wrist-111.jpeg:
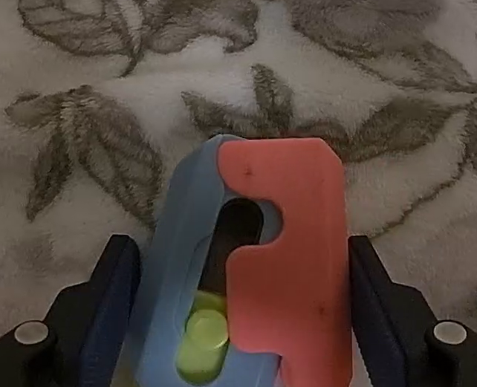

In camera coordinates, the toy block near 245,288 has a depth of 10.6 cm.
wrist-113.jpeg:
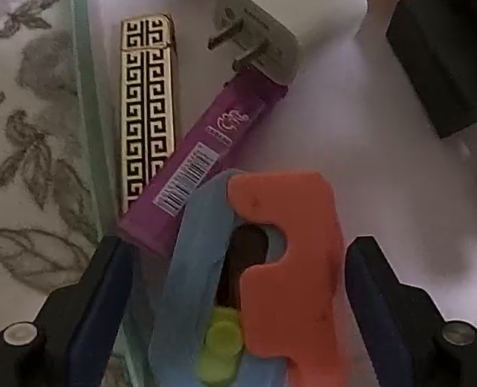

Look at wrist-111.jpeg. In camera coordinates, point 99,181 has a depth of 12.8 cm.
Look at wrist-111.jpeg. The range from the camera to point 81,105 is 12.8 cm.
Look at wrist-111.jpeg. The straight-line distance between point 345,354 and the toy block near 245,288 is 3.0 cm.
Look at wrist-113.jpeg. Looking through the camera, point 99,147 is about 15.3 cm away.
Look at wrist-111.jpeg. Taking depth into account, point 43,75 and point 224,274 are 8.4 cm apart.
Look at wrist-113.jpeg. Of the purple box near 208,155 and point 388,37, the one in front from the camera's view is the purple box near 208,155.
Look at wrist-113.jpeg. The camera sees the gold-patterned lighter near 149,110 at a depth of 16.0 cm.
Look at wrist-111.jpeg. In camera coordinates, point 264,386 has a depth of 10.6 cm.
